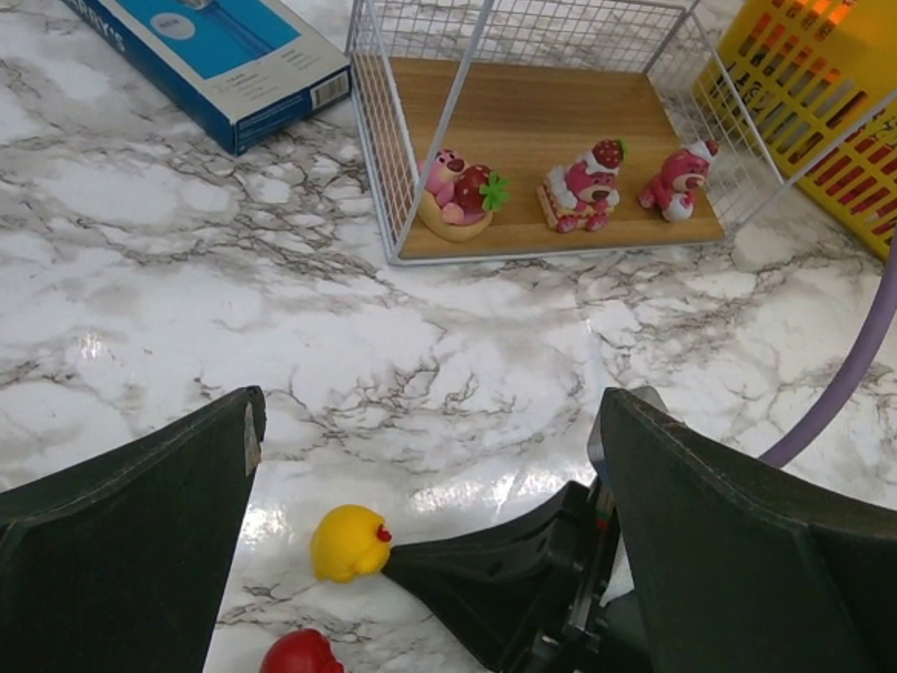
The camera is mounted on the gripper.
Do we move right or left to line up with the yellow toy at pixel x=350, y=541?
Left.
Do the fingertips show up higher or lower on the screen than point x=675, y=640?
Higher.
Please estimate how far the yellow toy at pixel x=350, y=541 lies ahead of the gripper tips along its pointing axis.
26 millimetres.
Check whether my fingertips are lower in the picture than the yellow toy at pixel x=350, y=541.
No.
